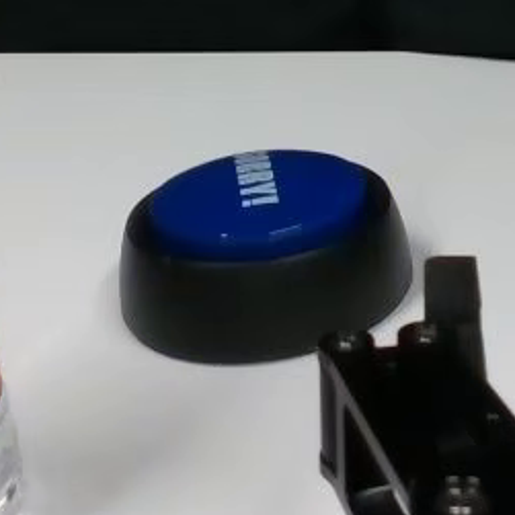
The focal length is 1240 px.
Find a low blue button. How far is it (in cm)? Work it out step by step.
Pixel: (284, 202)
Edge pixels: (148, 205), (364, 205)
Size in pixels = 364 - 148 = 216 px
True size ≈ 6.4 cm
Depth = focal length * true size / size in pixels = 1240 * 6.4 / 216 = 36.7 cm
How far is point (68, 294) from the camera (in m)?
0.392
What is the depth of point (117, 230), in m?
0.433
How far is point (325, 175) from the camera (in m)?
0.374
